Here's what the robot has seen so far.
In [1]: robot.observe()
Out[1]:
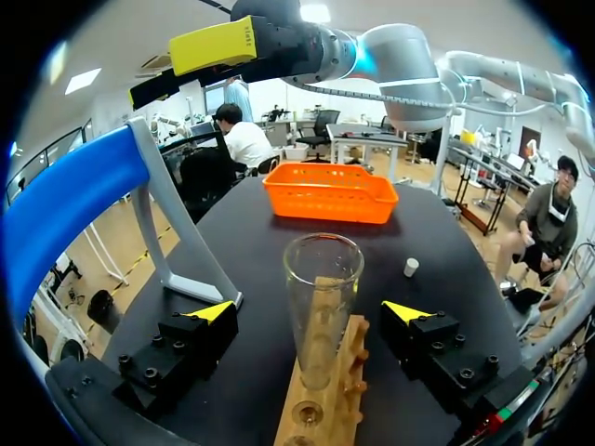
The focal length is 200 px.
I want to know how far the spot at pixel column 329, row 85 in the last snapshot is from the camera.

3.85 meters.

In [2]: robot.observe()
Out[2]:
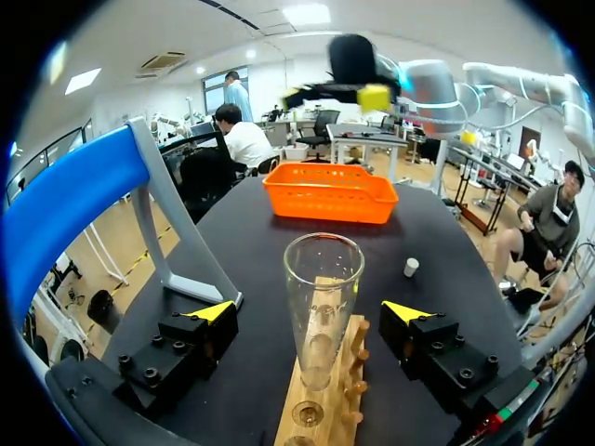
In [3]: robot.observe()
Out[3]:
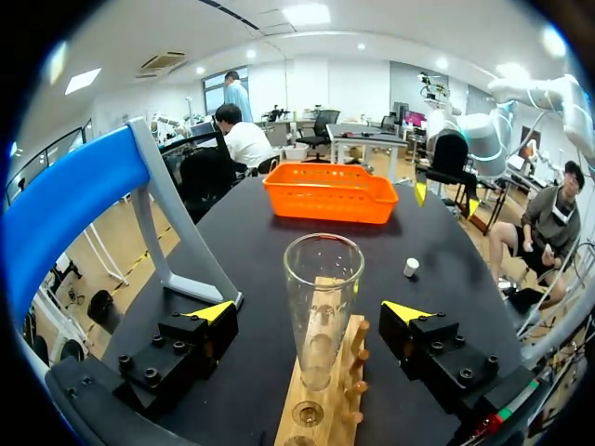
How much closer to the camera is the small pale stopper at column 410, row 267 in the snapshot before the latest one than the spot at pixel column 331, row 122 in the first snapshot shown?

2.42 meters.

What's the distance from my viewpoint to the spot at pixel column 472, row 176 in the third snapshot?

0.27 meters.

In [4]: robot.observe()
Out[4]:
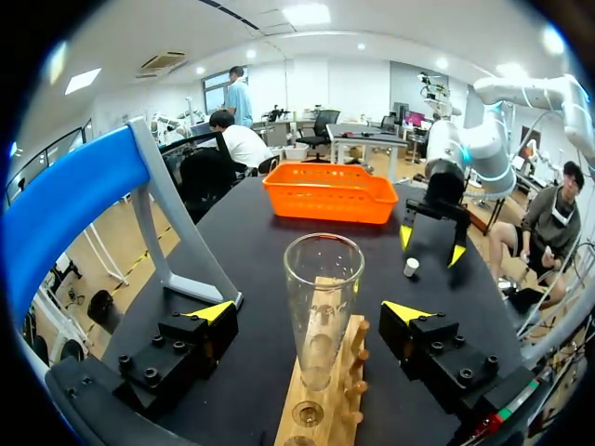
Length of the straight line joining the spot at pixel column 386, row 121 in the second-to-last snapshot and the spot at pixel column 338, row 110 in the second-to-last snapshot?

1.89 meters.

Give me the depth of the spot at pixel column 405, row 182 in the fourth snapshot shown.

2.22 meters.

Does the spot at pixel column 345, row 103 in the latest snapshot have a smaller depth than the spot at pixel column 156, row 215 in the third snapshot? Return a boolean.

False

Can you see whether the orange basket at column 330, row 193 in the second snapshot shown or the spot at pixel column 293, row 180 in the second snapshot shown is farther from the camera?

The spot at pixel column 293, row 180 in the second snapshot shown.

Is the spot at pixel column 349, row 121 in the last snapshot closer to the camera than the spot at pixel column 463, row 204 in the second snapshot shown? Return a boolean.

False

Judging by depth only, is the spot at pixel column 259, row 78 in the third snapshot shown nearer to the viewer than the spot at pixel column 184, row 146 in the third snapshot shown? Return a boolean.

False

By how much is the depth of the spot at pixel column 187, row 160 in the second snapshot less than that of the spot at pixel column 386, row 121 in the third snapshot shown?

2.96 meters.

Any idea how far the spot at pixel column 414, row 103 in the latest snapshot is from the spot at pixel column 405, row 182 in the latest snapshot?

3.48 meters.

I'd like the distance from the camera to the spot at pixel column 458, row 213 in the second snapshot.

1.80 meters.

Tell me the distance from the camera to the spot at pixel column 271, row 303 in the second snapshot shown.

0.27 meters.

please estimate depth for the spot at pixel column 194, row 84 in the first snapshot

3.99 meters.

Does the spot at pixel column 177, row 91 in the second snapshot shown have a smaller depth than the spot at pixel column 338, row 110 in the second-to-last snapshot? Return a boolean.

False

